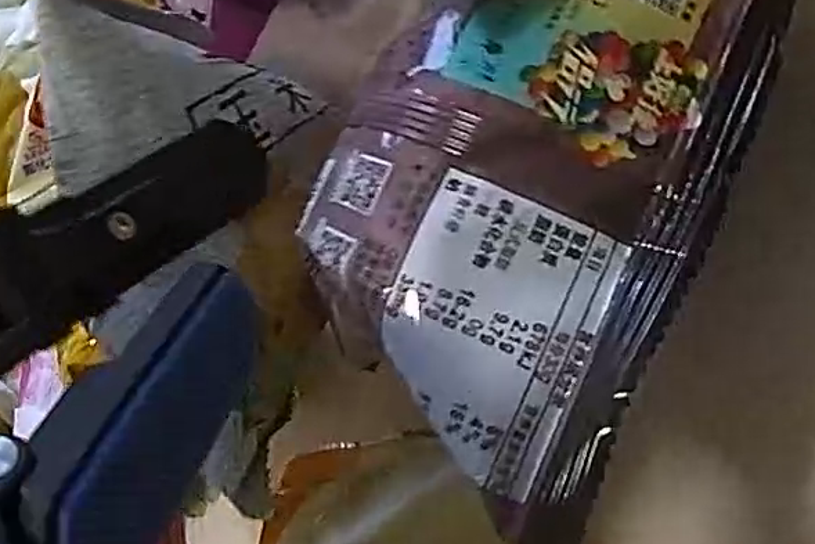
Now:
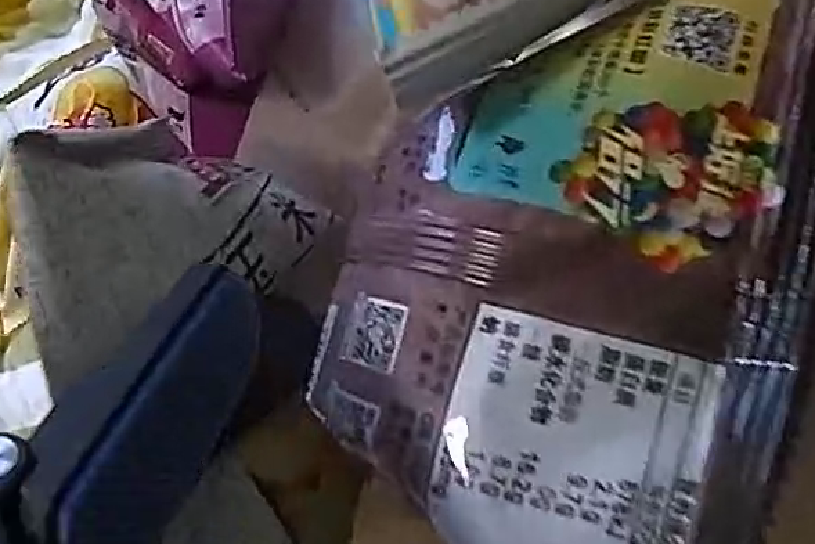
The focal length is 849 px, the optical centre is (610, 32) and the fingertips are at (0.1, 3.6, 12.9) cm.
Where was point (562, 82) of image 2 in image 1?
[542, 4]
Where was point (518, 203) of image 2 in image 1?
[491, 94]
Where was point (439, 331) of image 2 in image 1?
[413, 185]
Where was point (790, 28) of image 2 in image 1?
out of view
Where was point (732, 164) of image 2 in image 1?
[666, 89]
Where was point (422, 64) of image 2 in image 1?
out of view
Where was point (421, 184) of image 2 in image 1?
[418, 70]
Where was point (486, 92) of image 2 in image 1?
[483, 3]
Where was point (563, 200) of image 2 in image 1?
[527, 96]
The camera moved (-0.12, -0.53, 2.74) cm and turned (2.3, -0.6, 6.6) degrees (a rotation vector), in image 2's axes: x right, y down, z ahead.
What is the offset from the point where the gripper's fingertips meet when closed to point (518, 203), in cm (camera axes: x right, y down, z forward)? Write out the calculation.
In image 1: (491, 94)
Lens distortion: small
With the camera's turn undone = (491, 94) rotated by (-2.3, 0.6, -6.6) degrees = (509, 141)
Shift in y = 141 − 203 = -62 px
Pixels from centre = 141 − 32 = 109 px
Depth = (focal length × move down − pixels from centre × move ahead) ÷ shift = (849 × (-0.53) − 109 × 2.74) ÷ (-62) = (-449.97 − 298.66) ÷ (-62) = -748.63 ÷ (-62) = 12.1 cm
Right of the camera = (x − centre x) × depth ÷ focal length = (518 − 610) × 12.1 ÷ 849 = -1.3 cm
Down from the camera = (y − centre y) × depth ÷ focal length = (203 − 32) × 12.1 ÷ 849 = 2.4 cm
From the fingertips = (right, down, depth) − fingertips = (-1.3, 2.4, 12.1) − (0.1, 3.6, 12.9) = (-1.4, -1.2, -0.8) cm
Between the fingers? maybe
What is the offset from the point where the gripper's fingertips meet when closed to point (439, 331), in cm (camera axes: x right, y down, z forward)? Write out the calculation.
In image 1: (413, 185)
Lens distortion: too large to triangulate
Depth by eye ≈ 11.0 cm
Right of the camera ≈ -2.4 cm
Down from the camera ≈ 4.1 cm
From the fingertips = (right, down, depth) − fingertips = (-2.4, 4.1, 11.0) − (0.1, 3.6, 12.9) = (-2.5, 0.5, -1.9) cm
Between the fingers? maybe
